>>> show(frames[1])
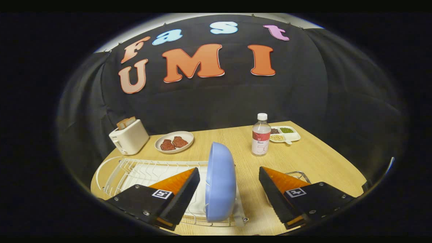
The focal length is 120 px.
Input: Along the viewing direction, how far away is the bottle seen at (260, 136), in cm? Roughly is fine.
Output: 35
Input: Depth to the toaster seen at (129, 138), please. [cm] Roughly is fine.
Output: 47
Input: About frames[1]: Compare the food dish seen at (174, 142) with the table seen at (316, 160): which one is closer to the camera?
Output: table
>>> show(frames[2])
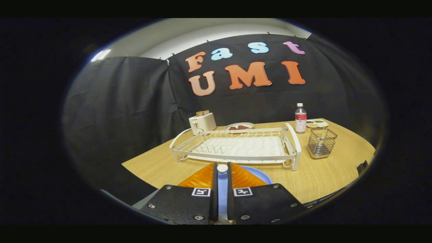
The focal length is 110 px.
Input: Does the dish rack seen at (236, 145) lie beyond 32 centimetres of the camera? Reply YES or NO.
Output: YES
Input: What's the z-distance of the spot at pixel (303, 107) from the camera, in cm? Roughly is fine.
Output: 66
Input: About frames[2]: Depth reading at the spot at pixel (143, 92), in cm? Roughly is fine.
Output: 81
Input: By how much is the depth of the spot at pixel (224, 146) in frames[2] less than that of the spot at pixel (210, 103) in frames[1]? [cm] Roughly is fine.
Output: 9
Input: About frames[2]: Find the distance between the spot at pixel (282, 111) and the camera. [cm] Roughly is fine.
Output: 74
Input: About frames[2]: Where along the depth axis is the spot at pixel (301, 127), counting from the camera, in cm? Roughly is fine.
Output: 45
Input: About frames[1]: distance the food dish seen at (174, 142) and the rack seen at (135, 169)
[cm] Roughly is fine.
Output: 25
